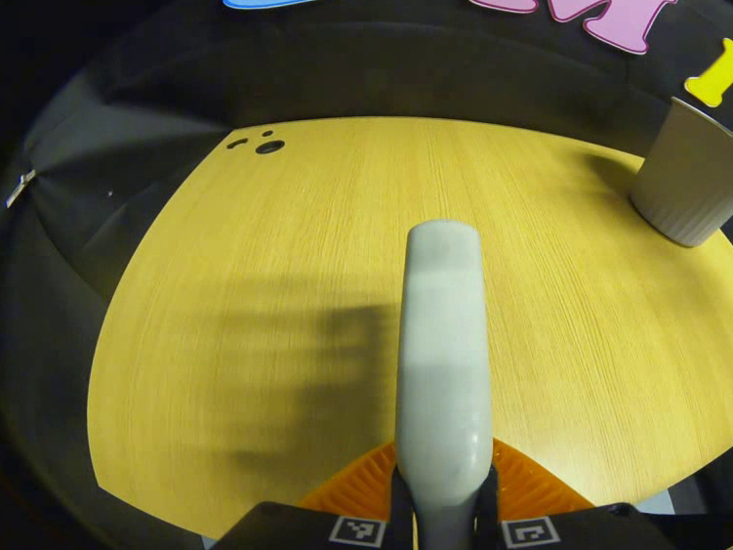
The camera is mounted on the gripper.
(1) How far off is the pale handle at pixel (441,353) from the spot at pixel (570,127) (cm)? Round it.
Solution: Best guess: 71 cm.
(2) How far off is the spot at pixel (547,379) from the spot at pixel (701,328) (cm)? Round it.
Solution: Best guess: 28 cm.
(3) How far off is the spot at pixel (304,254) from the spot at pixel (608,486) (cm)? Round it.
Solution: Best guess: 41 cm.
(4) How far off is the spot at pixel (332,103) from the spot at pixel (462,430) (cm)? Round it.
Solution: Best guess: 68 cm.
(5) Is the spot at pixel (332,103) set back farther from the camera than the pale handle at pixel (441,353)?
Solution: Yes.
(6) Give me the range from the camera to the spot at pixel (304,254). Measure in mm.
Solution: It's roughly 351 mm from the lens.
